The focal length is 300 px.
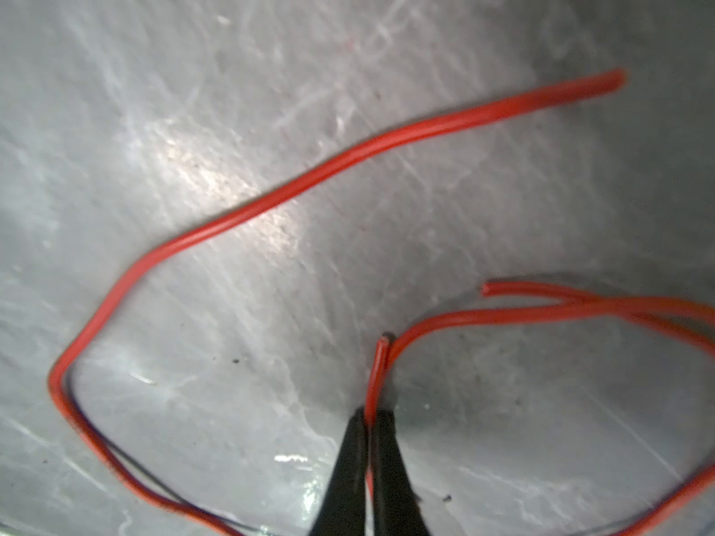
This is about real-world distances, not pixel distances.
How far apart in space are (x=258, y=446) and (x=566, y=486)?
0.328ft

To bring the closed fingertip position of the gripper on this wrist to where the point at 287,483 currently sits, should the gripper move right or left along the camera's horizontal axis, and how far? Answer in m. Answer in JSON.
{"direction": "left", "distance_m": 0.026}

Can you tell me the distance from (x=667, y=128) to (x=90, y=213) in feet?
0.378

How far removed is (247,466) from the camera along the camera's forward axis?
102mm

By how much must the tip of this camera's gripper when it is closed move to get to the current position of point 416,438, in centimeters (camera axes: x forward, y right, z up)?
(-0.5, 1.6, 0.1)

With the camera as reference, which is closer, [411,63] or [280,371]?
[411,63]

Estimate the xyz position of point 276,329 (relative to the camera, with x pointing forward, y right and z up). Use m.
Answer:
(0.076, -0.020, -0.014)

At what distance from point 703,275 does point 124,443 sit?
0.538 feet

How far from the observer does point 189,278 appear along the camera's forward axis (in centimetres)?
7.1

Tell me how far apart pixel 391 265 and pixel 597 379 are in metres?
0.062

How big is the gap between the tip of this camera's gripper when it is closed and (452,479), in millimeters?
33

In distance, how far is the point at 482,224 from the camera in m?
0.062

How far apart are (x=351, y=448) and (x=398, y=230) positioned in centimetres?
5.6

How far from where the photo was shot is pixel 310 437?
3.68 inches

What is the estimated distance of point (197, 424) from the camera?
94mm

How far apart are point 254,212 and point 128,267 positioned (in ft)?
0.115

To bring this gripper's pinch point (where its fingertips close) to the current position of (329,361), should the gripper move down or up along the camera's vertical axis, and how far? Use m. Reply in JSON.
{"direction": "up", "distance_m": 0.026}

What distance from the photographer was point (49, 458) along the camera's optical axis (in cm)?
10.6

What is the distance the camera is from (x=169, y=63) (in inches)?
2.07

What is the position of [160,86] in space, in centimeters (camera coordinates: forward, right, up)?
(5.4, -3.6, 3.1)

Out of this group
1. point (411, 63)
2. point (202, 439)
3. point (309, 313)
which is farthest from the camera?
point (202, 439)

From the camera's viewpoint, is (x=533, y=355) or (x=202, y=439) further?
(x=202, y=439)

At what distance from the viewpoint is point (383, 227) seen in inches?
2.49

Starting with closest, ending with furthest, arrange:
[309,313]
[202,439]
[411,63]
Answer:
[411,63], [309,313], [202,439]

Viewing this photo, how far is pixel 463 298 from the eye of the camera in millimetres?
69

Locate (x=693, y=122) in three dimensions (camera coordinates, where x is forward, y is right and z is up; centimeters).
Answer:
(5.2, 5.9, 2.4)
